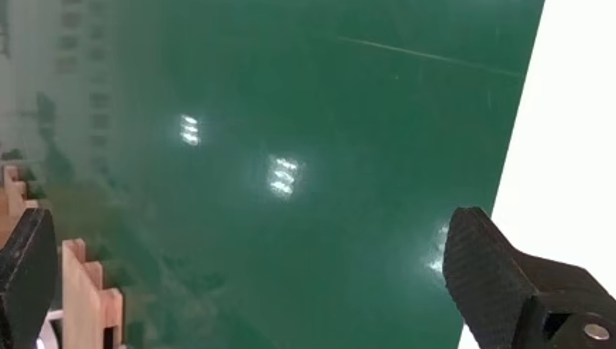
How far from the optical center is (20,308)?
12.1cm

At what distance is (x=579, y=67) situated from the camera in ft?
1.058

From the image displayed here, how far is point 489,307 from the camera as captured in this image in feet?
0.457

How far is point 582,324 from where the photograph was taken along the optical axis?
114 millimetres

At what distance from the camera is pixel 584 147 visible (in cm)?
32.5

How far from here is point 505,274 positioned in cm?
13.2

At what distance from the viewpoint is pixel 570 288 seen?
126 millimetres

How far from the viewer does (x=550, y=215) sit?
13.47 inches

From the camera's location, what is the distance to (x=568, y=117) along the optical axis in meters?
0.330
